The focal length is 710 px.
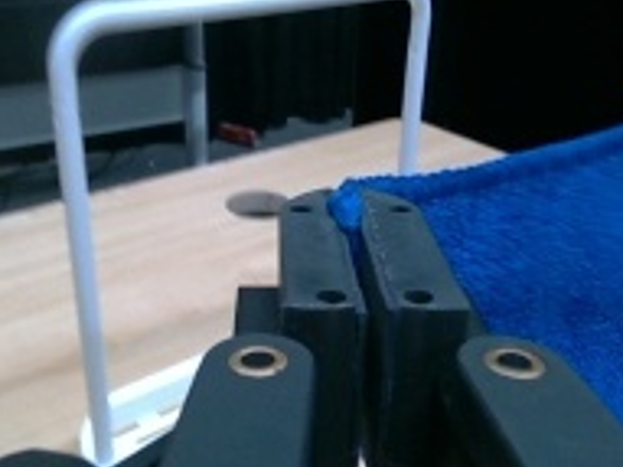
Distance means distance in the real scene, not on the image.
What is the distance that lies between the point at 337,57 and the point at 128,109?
3.596 feet

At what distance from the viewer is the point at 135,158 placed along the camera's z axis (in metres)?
2.21

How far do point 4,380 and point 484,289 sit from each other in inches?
10.81

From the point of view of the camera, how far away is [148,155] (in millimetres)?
2243

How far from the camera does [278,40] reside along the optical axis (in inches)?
98.36

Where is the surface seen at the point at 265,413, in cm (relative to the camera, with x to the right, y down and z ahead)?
(-0.4, 1.6, 6.5)

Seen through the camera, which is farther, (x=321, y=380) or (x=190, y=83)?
(x=190, y=83)

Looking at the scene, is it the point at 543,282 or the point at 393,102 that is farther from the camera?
the point at 393,102

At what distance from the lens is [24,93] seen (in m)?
1.64

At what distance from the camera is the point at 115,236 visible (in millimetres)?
477

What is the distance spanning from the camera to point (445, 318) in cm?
7.9

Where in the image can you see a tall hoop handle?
(236, 4)

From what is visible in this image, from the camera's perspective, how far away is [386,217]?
0.11 meters

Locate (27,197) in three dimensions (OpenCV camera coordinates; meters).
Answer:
(-0.792, -0.100, 1.931)

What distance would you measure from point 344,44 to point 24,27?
1.25m

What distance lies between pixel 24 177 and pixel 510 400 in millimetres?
2160

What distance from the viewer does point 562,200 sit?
17.3 centimetres

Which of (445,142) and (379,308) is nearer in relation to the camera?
(379,308)
